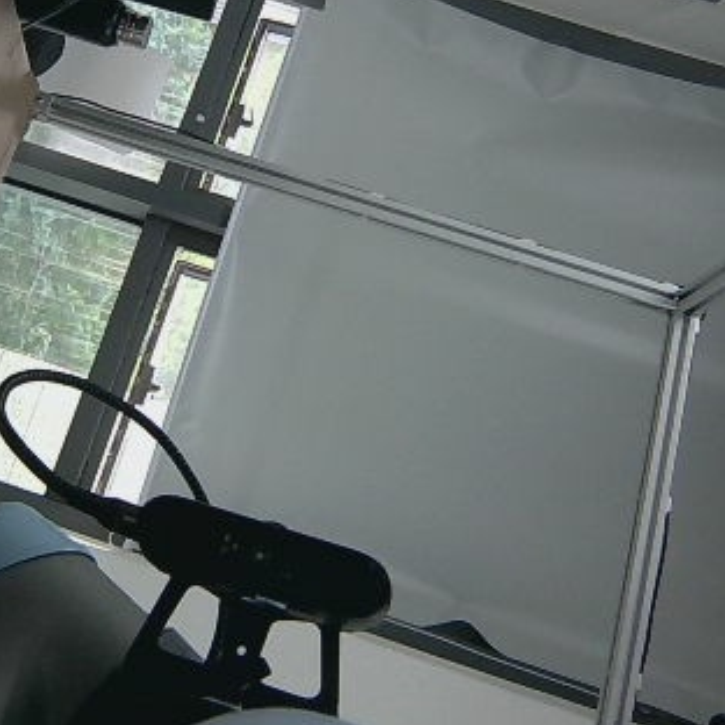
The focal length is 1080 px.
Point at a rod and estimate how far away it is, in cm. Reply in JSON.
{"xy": [77, 115], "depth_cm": 146.6}
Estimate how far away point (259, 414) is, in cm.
265.7
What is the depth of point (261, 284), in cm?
275.5
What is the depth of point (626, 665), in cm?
124.8
